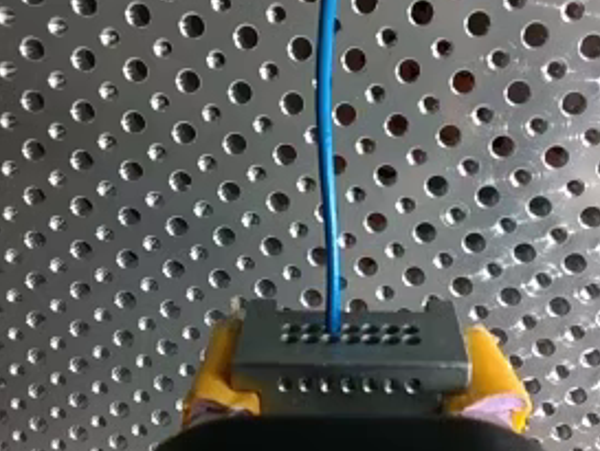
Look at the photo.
Of the dark grey connector near <348, 348> and the spot at pixel <502, 311>, which lies nearer to the camera? Return JSON.

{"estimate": "dark grey connector near <348, 348>"}

Of the spot at pixel <75, 427> and the spot at pixel <546, 67>, which lies nearer to the camera? Return JSON.

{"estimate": "spot at pixel <546, 67>"}

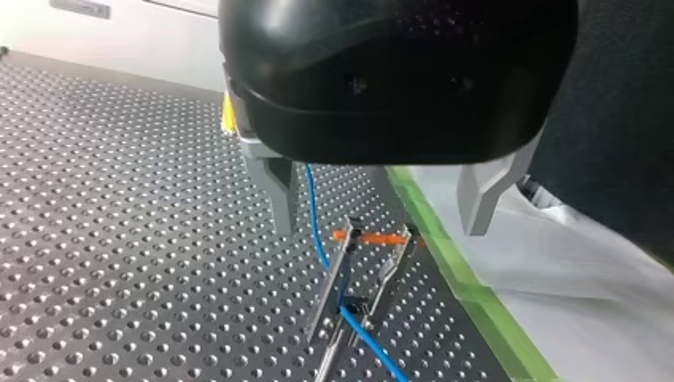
Of the spot at pixel <64, 258> and the spot at pixel <571, 296>, which lies nearer to the camera? Return JSON.

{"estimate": "spot at pixel <64, 258>"}

Of the spot at pixel <89, 287> and the spot at pixel <110, 183>, which lies nearer to the camera? Return JSON.

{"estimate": "spot at pixel <89, 287>"}

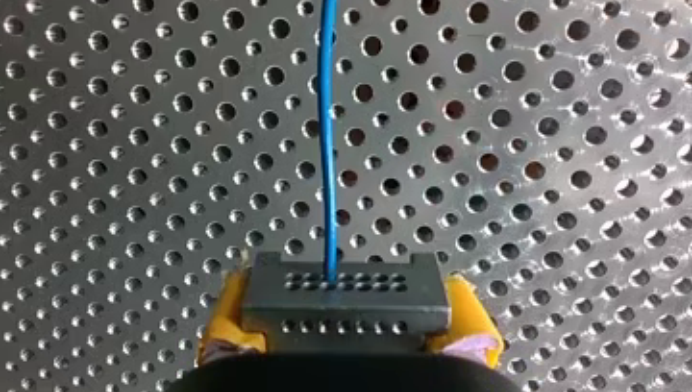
Of the connector near <343, 287> and the spot at pixel <641, 225>, which lies nearer to the camera? Return JSON.

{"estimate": "connector near <343, 287>"}

